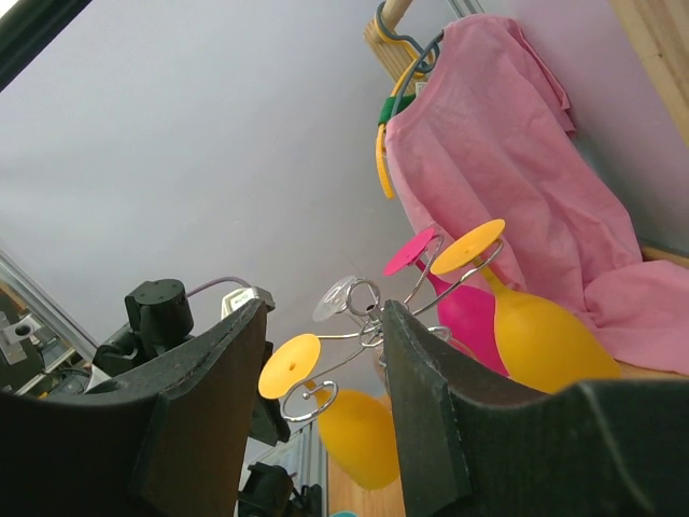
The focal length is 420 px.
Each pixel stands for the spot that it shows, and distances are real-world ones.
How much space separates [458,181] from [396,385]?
0.501 meters

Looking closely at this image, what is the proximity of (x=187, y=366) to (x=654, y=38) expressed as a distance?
269mm

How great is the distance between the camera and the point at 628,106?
0.573m

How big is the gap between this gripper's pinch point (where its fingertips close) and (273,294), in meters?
0.761

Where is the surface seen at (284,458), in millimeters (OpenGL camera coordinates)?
(-127, -453, -931)

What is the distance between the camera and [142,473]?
0.060m

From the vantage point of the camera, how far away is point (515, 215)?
2.150ft

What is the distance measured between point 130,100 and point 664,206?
3.074 feet

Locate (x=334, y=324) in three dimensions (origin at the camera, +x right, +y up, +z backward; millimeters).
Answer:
(-15, -151, -920)

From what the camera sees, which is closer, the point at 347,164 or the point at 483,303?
the point at 483,303

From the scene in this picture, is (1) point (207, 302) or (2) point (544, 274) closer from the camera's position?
(2) point (544, 274)

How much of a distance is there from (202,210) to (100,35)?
35.9 centimetres

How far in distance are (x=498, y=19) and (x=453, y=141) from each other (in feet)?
0.763

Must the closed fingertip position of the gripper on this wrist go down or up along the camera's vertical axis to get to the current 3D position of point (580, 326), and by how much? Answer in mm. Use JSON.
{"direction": "down", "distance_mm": 42}

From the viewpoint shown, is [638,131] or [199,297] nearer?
[638,131]

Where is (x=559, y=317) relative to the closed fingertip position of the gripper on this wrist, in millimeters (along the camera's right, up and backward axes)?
(194, -33, -209)

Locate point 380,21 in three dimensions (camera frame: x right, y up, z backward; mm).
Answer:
(54, 324, -574)

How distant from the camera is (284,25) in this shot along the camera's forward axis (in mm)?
758

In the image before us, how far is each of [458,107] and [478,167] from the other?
0.092m

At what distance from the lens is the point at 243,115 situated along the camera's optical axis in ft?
2.617

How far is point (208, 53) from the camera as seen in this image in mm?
765

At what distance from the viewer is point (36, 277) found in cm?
86.5

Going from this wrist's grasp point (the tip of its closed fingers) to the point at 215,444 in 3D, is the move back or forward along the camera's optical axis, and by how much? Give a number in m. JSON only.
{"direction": "back", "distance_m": 0.057}

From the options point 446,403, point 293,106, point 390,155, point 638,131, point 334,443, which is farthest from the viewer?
point 293,106

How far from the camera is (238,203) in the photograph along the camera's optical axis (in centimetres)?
84.2

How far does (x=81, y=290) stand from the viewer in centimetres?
87.6

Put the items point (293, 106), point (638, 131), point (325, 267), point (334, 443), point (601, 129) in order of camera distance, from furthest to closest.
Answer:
point (325, 267)
point (293, 106)
point (601, 129)
point (638, 131)
point (334, 443)
